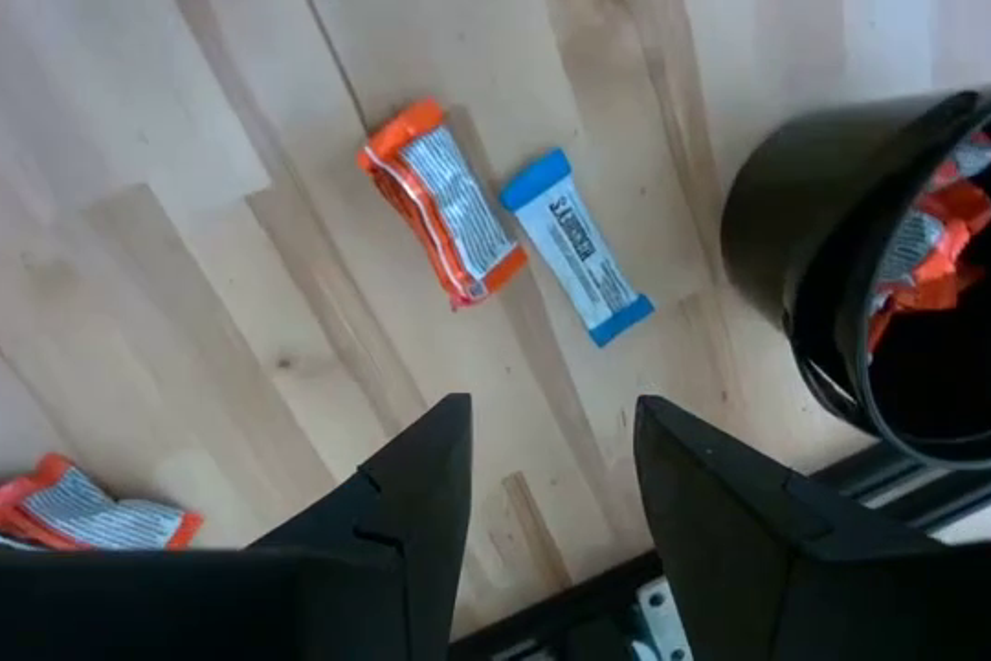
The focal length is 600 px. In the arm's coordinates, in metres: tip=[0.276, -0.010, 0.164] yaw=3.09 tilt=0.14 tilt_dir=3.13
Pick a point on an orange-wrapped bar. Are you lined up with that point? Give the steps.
Orange-wrapped bar: at (445, 199)
Going straight down, the gripper lands at: (484, 241)
Offset right in the picture ~ -0.016 m
Offset up in the picture ~ 0.018 m
Picture right, in the arm's axes = (cos(yaw), sin(yaw)) = (cos(3.09), sin(3.09)) = (-0.999, 0.052)
Picture up, in the arm's axes = (-sin(yaw), cos(yaw)) = (-0.052, -0.999)
Move = offset right * picture right + offset up * picture up = -0.016 * (-0.999, 0.052) + 0.018 * (-0.052, -0.999) = (0.015, -0.019) m
New position = tip + move = (0.276, -0.010) + (0.015, -0.019) = (0.291, -0.029) m
Length of the move = sqrt(0.015**2 + (-0.019)**2) = 0.024 m
Lined up (within 0.02 m)? 0.024 >= 0.02, so no
